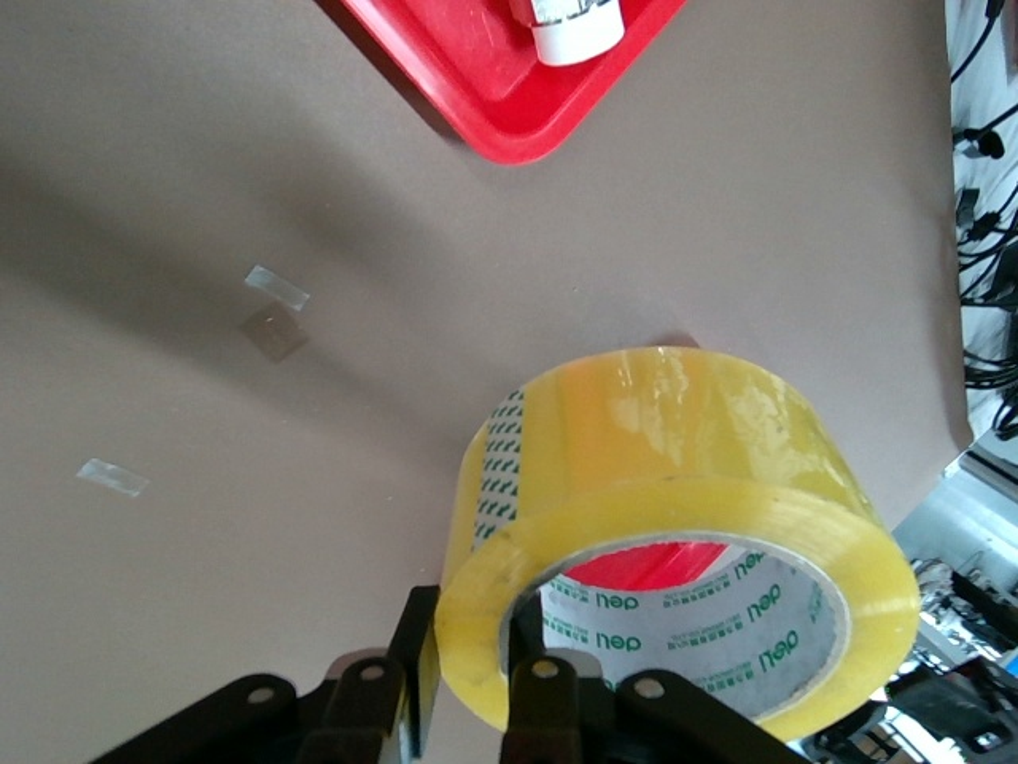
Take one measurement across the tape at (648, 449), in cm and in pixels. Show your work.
Real size ≈ 9.3 cm
Opposite edges: (451, 531), (899, 551)
Apparent size = sqrt((899 - 451)^2 + (551 - 531)^2) = 448 px
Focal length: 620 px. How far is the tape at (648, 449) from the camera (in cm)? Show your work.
Distance from the camera = focal length * real size / apparent size = 620 * 9.3 / 448 = 12.9 cm
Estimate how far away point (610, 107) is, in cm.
33.5
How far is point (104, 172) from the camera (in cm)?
24.2
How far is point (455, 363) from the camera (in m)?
0.380
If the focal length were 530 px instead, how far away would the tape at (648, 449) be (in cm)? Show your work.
Distance from the camera = focal length * real size / apparent size = 530 * 9.3 / 448 = 11.0 cm
